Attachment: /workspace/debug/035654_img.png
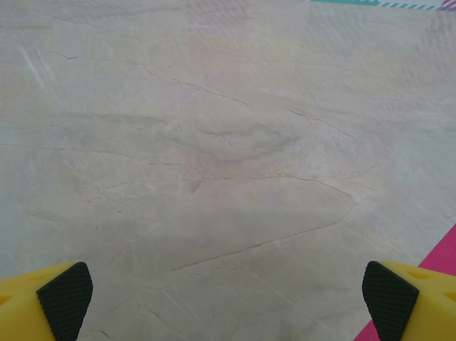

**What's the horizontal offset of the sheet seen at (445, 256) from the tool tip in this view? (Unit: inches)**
right 5

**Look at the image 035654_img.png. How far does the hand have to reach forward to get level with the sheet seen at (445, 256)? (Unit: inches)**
2

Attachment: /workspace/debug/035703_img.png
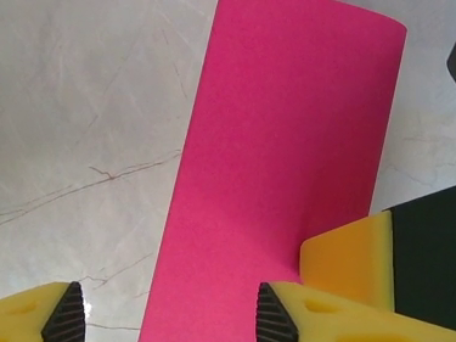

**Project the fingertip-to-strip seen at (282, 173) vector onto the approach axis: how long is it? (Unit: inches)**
3

